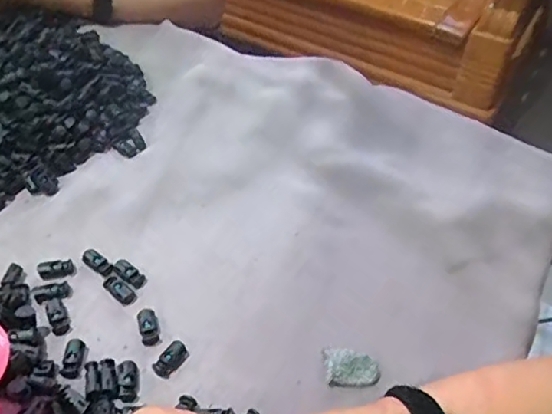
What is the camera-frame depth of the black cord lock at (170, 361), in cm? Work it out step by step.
Edge pixels: (184, 344), (156, 374)
Real size parallel to the image plane ≈ 3.1 cm
Size in the image = √((184 - 156)² + (374 - 344)²) = 41 px
Focal length ≈ 570 px
Depth = focal length · real size / size in the image = 570 · 3.1 / 41 = 43.1 cm
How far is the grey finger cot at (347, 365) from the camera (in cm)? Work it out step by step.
Edge pixels: (324, 367), (379, 367)
Real size parallel to the image plane ≈ 4.1 cm
Size in the image = 379 - 324 = 55 px
Depth = focal length · real size / size in the image = 570 · 4.1 / 55 = 42.5 cm
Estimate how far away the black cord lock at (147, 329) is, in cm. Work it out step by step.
Edge pixels: (145, 308), (152, 346)
Real size parallel to the image plane ≈ 3.0 cm
Size in the image = √((152 - 145)² + (346 - 308)²) = 39 px
Depth = focal length · real size / size in the image = 570 · 3.0 / 39 = 43.8 cm
